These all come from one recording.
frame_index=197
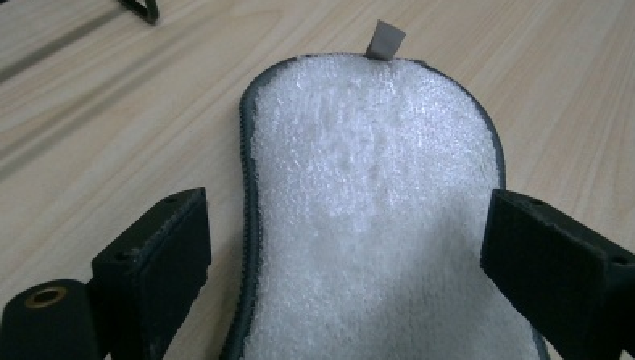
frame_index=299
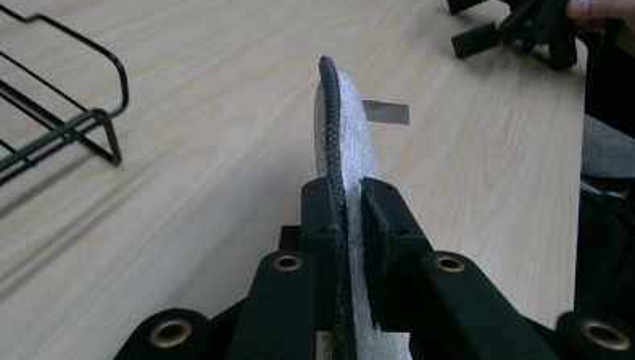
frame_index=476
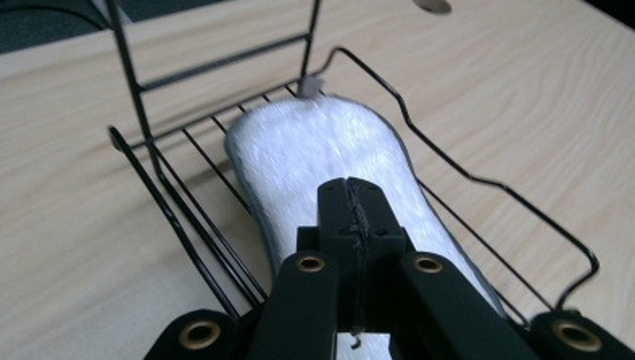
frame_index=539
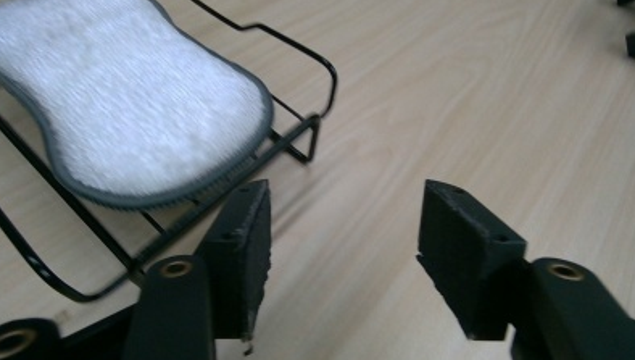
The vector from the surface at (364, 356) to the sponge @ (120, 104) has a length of 15.6 cm.
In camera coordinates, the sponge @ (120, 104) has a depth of 15.2 cm.
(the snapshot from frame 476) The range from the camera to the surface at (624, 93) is 37.6 cm.
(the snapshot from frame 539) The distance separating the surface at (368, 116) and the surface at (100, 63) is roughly 15.6 cm.
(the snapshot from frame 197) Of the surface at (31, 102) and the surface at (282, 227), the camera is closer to the surface at (282, 227).
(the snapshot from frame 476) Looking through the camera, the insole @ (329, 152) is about 17.1 cm away.
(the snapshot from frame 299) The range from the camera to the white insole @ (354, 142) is 12.7 cm.
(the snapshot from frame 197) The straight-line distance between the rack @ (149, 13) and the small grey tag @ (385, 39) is 9.7 cm.
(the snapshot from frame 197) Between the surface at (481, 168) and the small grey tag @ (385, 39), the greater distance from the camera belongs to the small grey tag @ (385, 39).
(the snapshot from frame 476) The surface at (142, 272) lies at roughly 17.2 cm from the camera.
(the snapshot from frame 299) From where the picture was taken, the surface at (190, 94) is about 24.3 cm away.
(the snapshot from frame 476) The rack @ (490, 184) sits 25.2 cm from the camera.
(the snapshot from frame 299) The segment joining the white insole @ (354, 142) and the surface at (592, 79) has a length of 43.8 cm.
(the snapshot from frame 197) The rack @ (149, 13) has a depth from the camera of 14.3 cm.
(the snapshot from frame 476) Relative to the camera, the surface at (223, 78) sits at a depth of 26.1 cm.
